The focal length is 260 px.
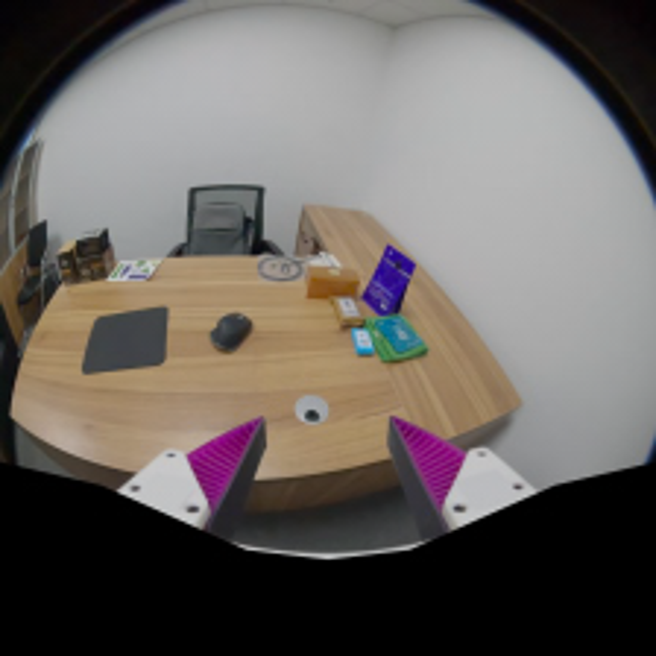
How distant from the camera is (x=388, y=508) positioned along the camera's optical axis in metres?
1.029

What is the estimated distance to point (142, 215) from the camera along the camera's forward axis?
1.472 m

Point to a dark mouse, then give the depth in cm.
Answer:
[229, 329], 54.6 cm

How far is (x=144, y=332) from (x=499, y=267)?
1131mm

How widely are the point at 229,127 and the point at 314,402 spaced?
184.9 centimetres

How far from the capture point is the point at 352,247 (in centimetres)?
113.3

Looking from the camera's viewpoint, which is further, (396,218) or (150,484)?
(396,218)

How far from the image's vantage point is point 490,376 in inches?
27.02

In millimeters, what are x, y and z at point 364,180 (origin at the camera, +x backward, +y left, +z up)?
(-1728, -278, 1127)

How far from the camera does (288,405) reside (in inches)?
19.27

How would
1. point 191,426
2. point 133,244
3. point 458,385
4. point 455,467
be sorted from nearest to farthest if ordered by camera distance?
1. point 455,467
2. point 191,426
3. point 458,385
4. point 133,244

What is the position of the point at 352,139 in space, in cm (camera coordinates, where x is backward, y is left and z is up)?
(-153.6, -18.4, 140.9)

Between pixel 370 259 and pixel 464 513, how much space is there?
108.9 cm

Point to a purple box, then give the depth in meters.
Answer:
(390, 285), 0.732 meters

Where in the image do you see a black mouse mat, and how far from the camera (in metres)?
(130, 344), 0.483 metres

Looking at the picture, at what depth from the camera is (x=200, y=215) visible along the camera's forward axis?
104.9 centimetres

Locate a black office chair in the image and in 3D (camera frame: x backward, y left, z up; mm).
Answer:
(224,221), at (-1110, 512, 519)

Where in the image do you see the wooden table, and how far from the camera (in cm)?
[177, 411], 41.3 cm

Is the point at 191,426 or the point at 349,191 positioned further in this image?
the point at 349,191

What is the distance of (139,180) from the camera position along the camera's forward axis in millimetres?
1274

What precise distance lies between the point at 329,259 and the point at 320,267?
228 millimetres

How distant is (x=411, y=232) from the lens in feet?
4.165
